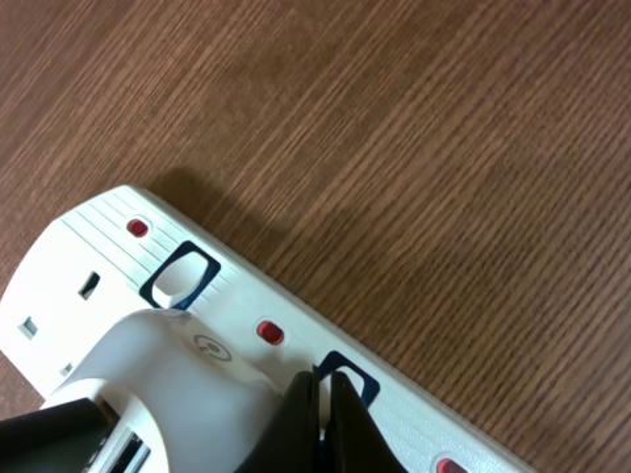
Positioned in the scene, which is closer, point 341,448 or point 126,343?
point 341,448

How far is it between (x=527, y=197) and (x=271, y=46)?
0.334ft

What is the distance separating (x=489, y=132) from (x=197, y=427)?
4.31 inches

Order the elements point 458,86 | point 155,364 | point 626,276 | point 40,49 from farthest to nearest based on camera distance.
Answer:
point 40,49
point 458,86
point 626,276
point 155,364

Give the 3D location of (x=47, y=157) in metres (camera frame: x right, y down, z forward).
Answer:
(-0.111, -0.033, 0.178)

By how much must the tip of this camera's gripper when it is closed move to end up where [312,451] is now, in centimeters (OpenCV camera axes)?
(-0.2, -0.3, -3.2)

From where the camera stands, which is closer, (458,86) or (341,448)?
(341,448)

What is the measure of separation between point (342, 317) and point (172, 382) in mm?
61

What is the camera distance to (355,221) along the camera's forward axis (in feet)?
0.437

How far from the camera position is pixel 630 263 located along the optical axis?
0.108 meters

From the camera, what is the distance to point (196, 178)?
0.505 feet

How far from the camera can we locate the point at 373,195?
133 millimetres

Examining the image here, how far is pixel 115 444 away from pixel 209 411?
0.057 feet

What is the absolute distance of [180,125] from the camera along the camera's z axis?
0.160 meters

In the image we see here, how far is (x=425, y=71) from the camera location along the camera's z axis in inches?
5.30

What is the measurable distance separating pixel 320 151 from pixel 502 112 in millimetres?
57

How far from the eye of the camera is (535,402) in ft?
0.360

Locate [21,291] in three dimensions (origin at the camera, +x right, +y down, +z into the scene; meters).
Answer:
(-0.093, 0.017, 0.136)

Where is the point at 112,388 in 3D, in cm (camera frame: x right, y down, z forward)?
(-3.8, 2.8, 7.9)

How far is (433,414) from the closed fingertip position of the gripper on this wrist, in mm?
29

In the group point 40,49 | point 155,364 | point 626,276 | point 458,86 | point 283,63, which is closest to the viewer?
point 155,364

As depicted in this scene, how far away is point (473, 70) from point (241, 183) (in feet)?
0.273

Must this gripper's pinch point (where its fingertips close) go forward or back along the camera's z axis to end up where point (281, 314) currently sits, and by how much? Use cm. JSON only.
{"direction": "forward", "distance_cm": 2.1}

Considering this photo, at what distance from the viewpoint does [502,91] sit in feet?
0.414

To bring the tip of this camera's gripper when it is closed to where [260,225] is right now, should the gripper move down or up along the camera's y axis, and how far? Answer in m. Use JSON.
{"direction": "up", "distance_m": 0.038}

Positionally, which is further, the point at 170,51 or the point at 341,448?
the point at 170,51

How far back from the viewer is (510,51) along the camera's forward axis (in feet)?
0.419
